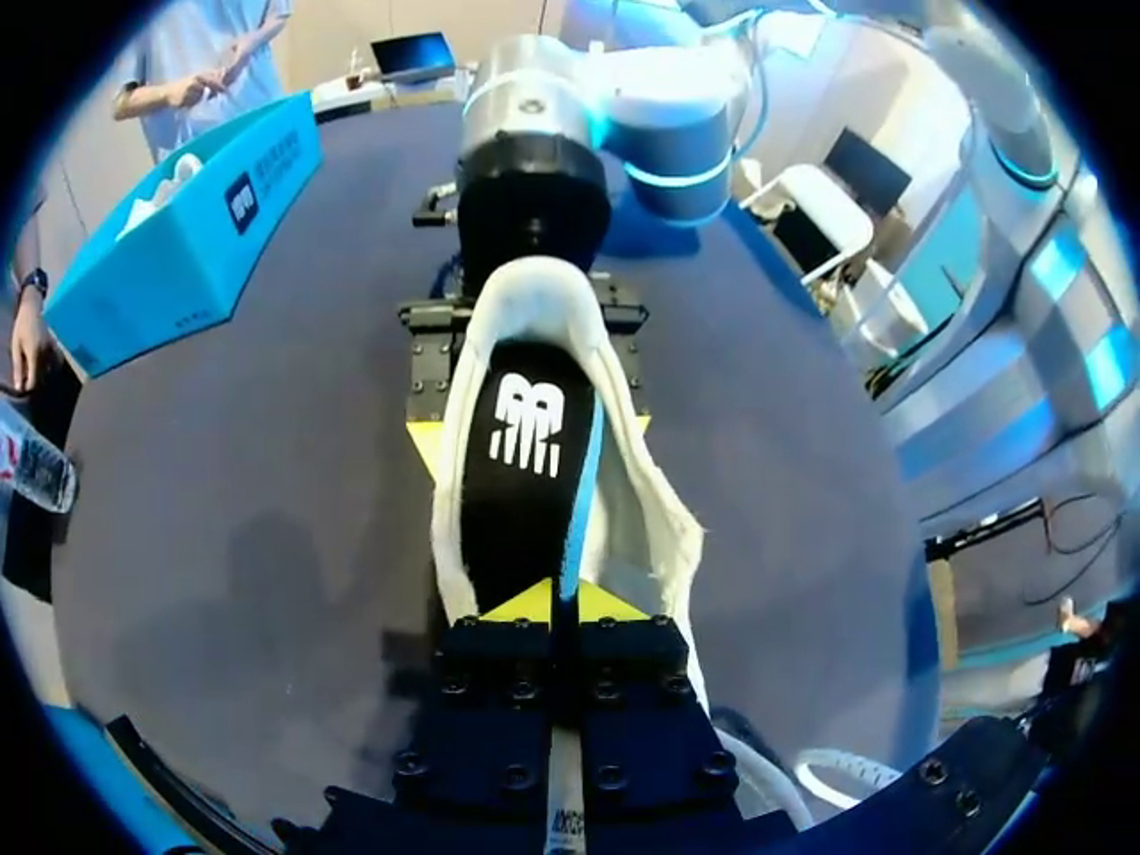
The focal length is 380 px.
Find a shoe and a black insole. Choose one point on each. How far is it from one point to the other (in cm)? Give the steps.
Shoe: at (553, 488), depth: about 14.8 cm
Black insole: at (528, 444), depth: about 15.5 cm
Gap in the image plane: about 2.0 cm
Depth gap = 15.5 - 14.8 = 0.7 cm
Distance = sqrt(gap in the image plane^2 + depth gap^2) = sqrt(2.0^2 + 0.7^2) = 2.1 cm
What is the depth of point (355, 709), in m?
0.140
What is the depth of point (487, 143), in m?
0.129
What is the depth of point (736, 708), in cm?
17.1
